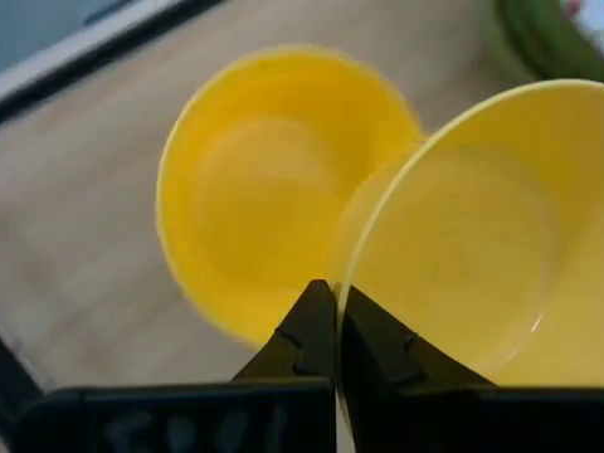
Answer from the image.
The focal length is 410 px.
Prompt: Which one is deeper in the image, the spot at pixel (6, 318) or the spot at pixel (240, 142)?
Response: the spot at pixel (6, 318)

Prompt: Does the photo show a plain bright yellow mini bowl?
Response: yes

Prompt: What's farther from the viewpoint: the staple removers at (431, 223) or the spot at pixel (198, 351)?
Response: The camera can't see the staple removers from here.

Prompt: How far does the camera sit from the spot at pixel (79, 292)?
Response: approx. 12.5 inches

